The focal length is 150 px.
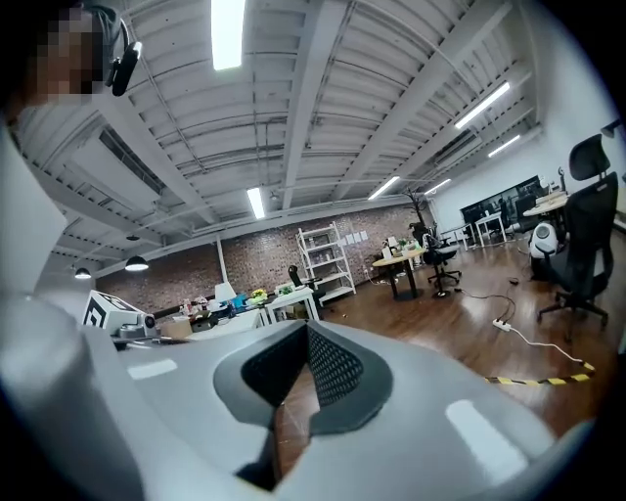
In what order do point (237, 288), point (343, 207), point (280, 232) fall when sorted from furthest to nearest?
point (343, 207)
point (280, 232)
point (237, 288)

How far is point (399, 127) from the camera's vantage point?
1.764 metres

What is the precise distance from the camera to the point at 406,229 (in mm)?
5298

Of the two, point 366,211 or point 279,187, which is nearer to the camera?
point 279,187

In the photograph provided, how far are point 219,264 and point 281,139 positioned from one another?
11.097 feet

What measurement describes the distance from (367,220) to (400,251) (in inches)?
112.20

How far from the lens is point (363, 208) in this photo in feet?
16.219

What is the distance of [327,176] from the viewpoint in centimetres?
347.6

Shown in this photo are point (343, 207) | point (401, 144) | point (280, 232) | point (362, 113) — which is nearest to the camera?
point (362, 113)

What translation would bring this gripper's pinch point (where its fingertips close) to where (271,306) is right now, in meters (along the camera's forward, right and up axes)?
(1.546, -0.443, -0.656)

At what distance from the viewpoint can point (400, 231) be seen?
5.198 m

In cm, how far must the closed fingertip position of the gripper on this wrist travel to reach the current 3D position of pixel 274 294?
236.8

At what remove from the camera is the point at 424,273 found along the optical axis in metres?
3.195

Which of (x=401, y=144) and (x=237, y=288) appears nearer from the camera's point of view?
(x=401, y=144)

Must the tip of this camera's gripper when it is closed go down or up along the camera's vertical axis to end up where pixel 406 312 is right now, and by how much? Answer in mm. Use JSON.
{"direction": "down", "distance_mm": 898}

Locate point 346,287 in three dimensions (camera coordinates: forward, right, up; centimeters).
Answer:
(404.5, 105.9, -114.4)

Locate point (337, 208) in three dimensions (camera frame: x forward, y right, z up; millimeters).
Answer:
(4729, 938, 1252)

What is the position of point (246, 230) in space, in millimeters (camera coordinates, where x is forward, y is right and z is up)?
(3983, -1763, 466)

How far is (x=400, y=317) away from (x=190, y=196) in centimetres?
396.9

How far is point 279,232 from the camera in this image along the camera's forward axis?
13.769 feet

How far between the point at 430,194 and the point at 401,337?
5.327 meters

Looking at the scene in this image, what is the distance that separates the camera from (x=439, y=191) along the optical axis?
391.8 cm

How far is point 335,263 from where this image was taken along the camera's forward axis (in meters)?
4.359

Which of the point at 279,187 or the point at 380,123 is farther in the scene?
the point at 279,187

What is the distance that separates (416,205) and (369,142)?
1.551 m

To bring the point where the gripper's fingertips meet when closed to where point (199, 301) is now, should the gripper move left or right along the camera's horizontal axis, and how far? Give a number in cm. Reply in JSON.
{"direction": "left", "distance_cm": 170.3}

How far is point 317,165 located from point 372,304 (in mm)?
3040
